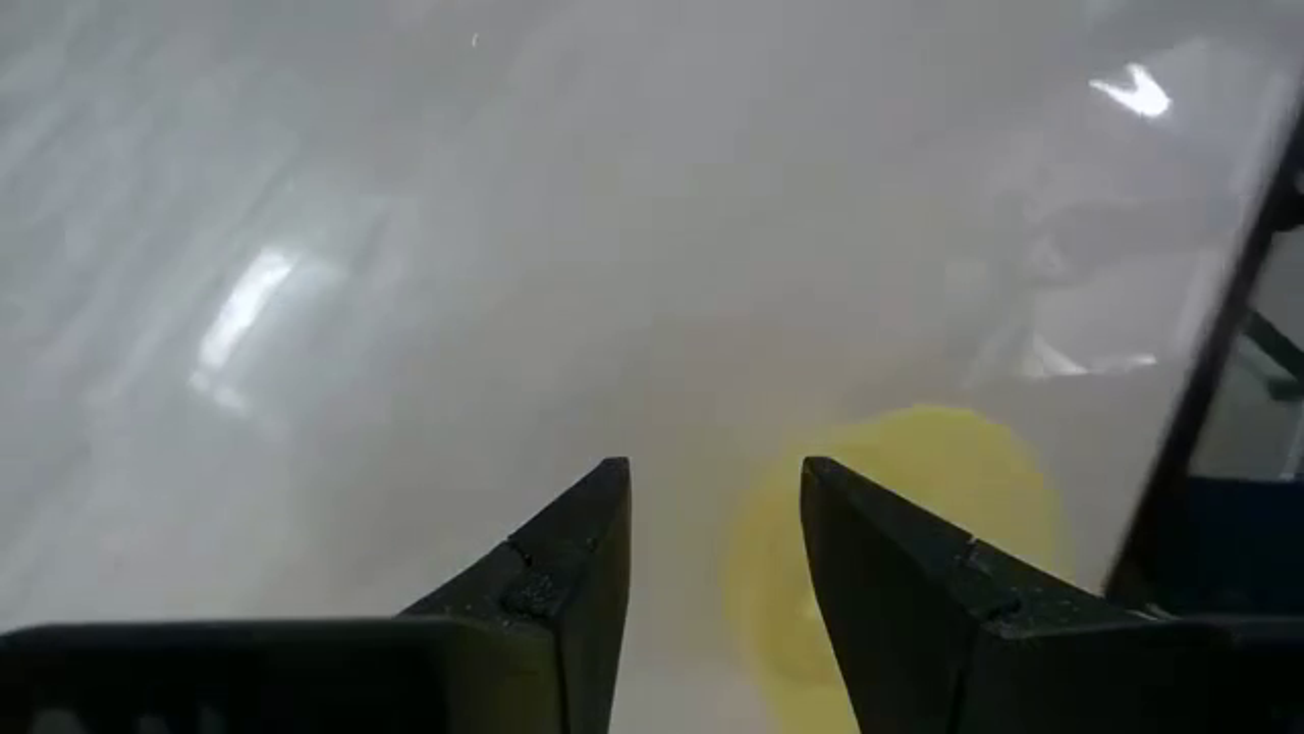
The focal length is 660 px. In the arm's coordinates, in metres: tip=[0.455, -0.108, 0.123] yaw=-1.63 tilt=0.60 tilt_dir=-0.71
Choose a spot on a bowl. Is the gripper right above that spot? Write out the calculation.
Bowl: pixel (950, 467)
Where the gripper would land: (549, 469)
Offset right in the picture ~ 0.169 m
Offset up in the picture ~ -0.002 m
Picture right, in the arm's axes = (cos(yaw), sin(yaw)) = (cos(-1.63), sin(-1.63)) = (-0.059, -0.998)
Picture up, in the arm's axes = (-sin(yaw), cos(yaw)) = (0.998, -0.059)
Move = offset right * picture right + offset up * picture up = 0.169 * (-0.059, -0.998) + (-0.002) * (0.998, -0.059) = (-0.012, -0.169) m
Goal = tip + move = (0.455, -0.108) + (-0.012, -0.169) = (0.443, -0.277) m
Distance to move = sqrt((-0.012)**2 + (-0.169)**2) = 0.169 m
Lined up (within 0.02 m)? 0.169 >= 0.02, so no
